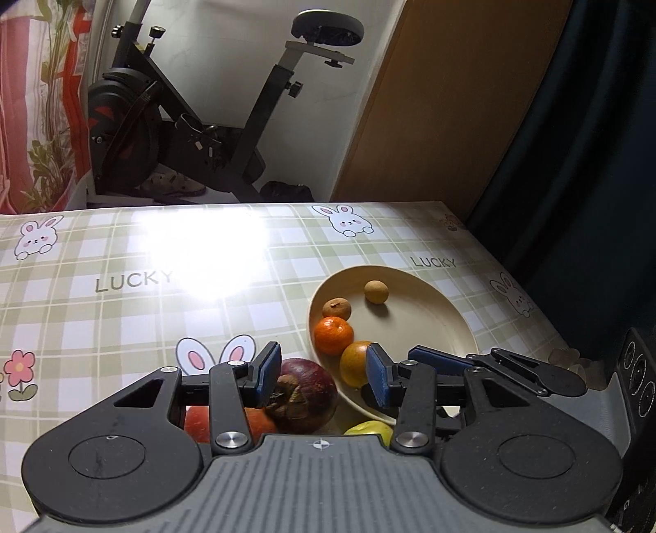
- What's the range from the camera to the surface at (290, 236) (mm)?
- 405 mm.
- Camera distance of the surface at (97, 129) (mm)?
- 817 mm.
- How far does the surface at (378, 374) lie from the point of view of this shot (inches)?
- 4.4 in.
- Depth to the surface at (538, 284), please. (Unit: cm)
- 49.2 cm.
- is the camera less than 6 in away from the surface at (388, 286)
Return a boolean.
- False
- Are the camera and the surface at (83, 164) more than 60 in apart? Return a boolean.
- False
